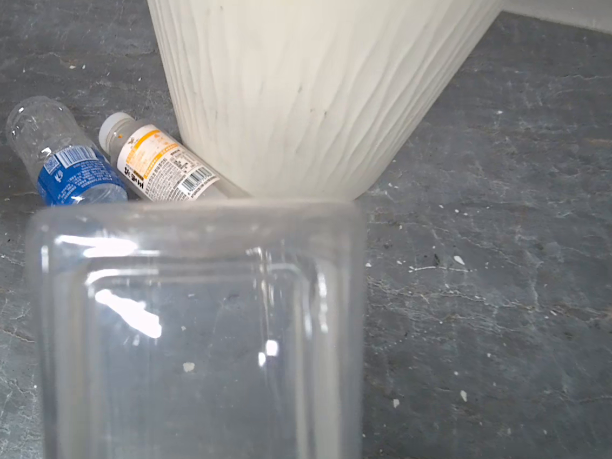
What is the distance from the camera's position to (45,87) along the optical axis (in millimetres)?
363

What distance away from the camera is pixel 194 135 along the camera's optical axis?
0.951 ft

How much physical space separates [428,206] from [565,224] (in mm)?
115

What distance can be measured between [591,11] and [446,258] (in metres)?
0.385

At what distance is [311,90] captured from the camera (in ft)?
0.694

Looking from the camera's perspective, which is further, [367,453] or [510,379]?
[510,379]

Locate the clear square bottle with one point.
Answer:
(202, 368)

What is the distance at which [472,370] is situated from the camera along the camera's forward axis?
0.315 metres

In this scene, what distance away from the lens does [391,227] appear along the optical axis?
0.359 metres

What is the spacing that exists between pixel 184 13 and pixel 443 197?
0.282 meters

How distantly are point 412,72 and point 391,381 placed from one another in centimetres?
20.3

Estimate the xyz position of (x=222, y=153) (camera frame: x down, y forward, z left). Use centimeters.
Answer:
(-5.6, 28.0, 6.7)

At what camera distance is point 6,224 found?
285 mm

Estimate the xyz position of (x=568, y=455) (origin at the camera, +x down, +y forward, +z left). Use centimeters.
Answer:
(14.7, 30.2, -17.4)

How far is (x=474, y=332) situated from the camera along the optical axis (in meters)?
0.329

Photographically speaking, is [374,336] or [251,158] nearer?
[251,158]

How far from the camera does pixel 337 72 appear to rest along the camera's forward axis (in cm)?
20.3
